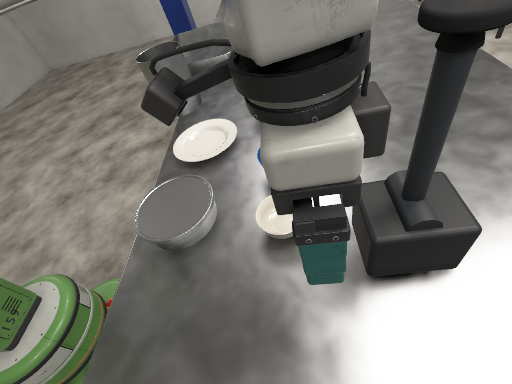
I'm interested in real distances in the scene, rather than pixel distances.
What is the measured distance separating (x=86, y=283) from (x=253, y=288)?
1.665 metres

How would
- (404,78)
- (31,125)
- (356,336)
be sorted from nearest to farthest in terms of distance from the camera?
(356,336) < (404,78) < (31,125)

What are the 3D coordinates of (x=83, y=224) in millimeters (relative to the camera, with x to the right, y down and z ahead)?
(-1324, 250, 2011)

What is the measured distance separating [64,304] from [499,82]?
1465mm

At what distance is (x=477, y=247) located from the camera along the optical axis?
37.1 cm

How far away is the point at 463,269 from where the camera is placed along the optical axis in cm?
35.7

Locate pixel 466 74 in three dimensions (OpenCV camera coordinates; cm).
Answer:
(16.0, -8.9, 19.9)

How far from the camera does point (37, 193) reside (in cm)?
246.8

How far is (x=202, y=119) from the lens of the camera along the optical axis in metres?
0.802

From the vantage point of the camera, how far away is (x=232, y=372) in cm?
34.3

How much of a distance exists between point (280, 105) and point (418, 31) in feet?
3.273

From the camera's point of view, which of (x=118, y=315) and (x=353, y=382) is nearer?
(x=353, y=382)

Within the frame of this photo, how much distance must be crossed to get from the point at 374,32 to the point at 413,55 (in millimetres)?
234

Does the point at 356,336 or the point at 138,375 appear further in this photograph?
the point at 138,375

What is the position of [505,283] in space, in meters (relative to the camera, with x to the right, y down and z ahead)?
(0.319, 0.117, 0.335)

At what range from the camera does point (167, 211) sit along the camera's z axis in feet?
1.646

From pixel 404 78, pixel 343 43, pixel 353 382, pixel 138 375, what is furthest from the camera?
pixel 404 78

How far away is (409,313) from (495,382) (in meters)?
0.094

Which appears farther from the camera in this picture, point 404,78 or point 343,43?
point 404,78

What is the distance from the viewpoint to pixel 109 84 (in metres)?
4.058

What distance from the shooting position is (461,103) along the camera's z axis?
573mm

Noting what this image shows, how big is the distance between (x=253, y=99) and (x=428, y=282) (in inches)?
14.61

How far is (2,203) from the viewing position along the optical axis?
8.206 feet
